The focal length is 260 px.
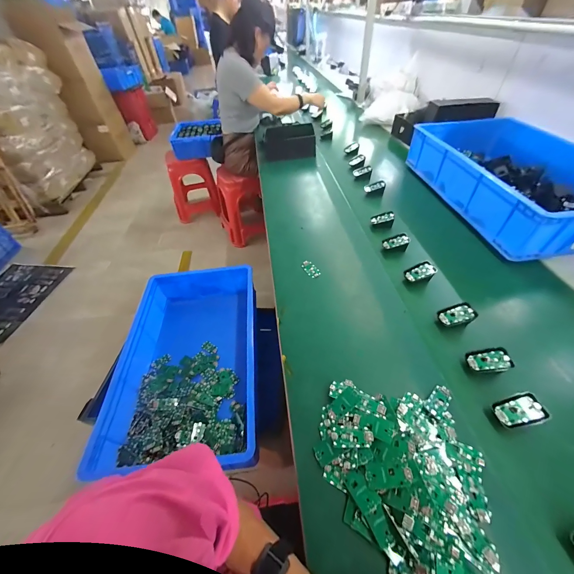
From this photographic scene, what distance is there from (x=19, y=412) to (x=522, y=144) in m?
2.623

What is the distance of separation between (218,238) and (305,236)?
1410 millimetres

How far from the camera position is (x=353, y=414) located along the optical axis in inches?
17.66

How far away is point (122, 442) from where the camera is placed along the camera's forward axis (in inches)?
27.20

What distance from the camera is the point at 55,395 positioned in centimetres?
147.9

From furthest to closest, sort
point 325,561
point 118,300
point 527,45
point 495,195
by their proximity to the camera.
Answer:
point 118,300
point 527,45
point 495,195
point 325,561

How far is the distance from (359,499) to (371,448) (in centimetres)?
7.0

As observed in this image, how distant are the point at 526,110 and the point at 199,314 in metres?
1.505

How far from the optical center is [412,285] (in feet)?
2.164

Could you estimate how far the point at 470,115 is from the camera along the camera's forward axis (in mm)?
1065

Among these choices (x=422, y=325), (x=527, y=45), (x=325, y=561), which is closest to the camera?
(x=325, y=561)

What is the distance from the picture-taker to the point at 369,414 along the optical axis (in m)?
0.441

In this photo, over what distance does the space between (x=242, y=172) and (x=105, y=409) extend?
144.3 cm

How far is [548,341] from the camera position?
70.2 centimetres

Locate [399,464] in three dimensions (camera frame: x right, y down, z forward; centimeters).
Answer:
(16.6, 26.3, 38.2)

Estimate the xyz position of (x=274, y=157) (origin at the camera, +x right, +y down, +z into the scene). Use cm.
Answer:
(-5.9, -63.0, 125.6)

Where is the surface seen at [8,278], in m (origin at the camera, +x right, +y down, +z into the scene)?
(-2.048, -0.063, 1.894)

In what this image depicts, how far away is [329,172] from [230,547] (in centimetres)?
113.8

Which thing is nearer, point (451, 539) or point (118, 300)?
point (451, 539)

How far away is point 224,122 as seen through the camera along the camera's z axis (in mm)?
1474

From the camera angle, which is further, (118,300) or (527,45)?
(118,300)

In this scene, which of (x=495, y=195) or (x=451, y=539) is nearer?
(x=451, y=539)

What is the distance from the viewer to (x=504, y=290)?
81.3cm
